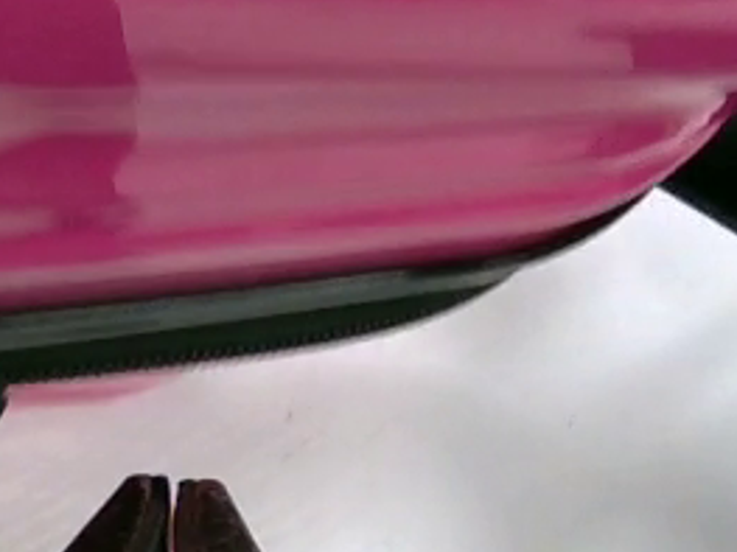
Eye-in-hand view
How far does pixel (x=26, y=486) lie from the point of view of this shot, in mm? No need to be exact. Don't use digits. -> two hundred forty-four millimetres
distance pixel (x=135, y=497) and pixel (x=715, y=438)
(in mm) No need to be exact. Don't use digits. -> two hundred seventy-eight millimetres
Taking depth into account, what's the distance between pixel (x=595, y=318) and pixel (x=517, y=446), in mm? No need to be exact. Don't use digits. -> fifty-six millimetres
If I drew a straight line from pixel (x=715, y=281) to pixel (x=26, y=486), how long would it be, in mm? No need to be exact. Don't use digits. -> two hundred forty-nine millimetres
